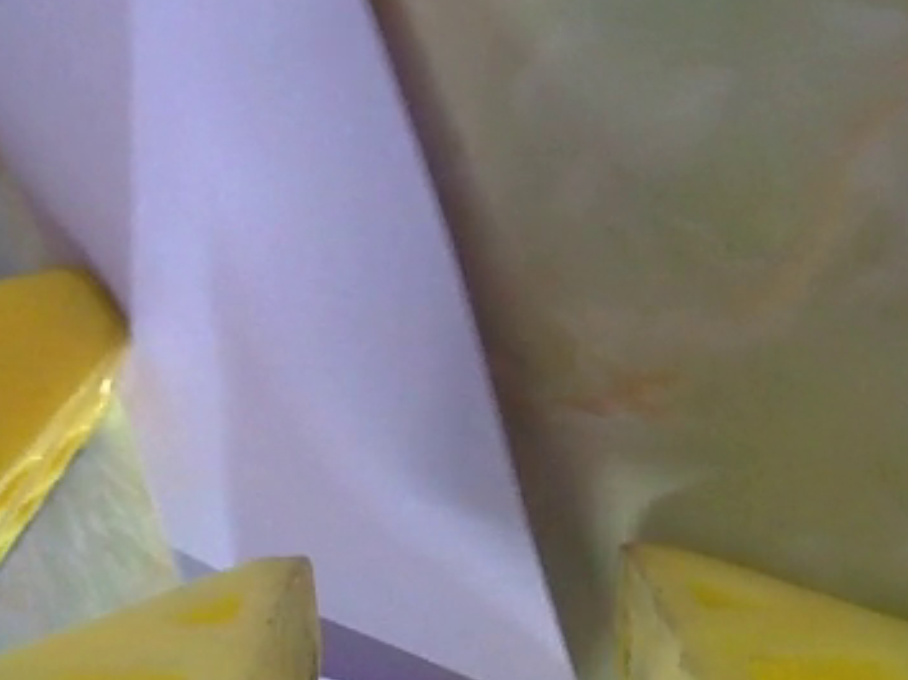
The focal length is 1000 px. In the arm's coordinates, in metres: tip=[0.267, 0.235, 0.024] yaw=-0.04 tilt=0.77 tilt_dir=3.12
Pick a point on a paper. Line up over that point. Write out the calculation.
Paper: pixel (260, 252)
Going straight down, the gripper lands at: (553, 522)
Gap right in the picture ≈ -0.045 m
Gap up in the picture ≈ 0.016 m
Picture right, in the arm's axes = (cos(yaw), sin(yaw)) = (cos(-0.04), sin(-0.04)) = (0.999, -0.040)
Picture up, in the arm's axes = (-sin(yaw), cos(yaw)) = (0.040, 0.999)
Move = gap right × picture right + gap up × picture up = -0.045 × (0.999, -0.040) + 0.016 × (0.040, 0.999) = (-0.044, 0.018) m
Goal = tip + move = (0.267, 0.235) + (-0.044, 0.018) = (0.223, 0.253) m
Length of the move = √((-0.044)² + 0.018²) = 0.048 m
Already lined up (within 0.02 m)? 0.048 ≥ 0.02, so no
